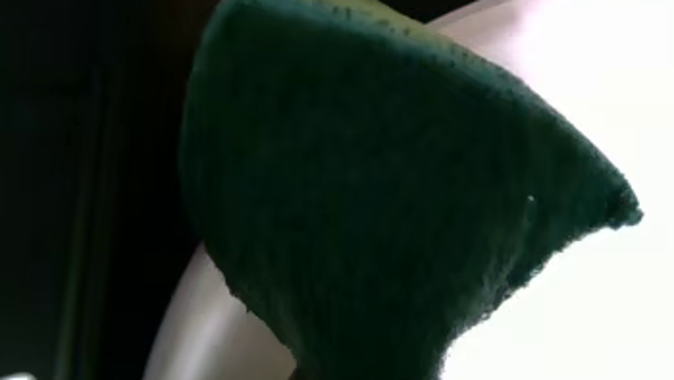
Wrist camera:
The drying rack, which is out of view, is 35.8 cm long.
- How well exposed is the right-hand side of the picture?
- It is overexposed, with much of that side washed out to white.
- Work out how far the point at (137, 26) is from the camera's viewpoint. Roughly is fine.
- 111 mm
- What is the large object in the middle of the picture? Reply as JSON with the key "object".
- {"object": "sponge"}
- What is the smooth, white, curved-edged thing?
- Something like a plate or basin
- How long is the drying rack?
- 35.8 cm
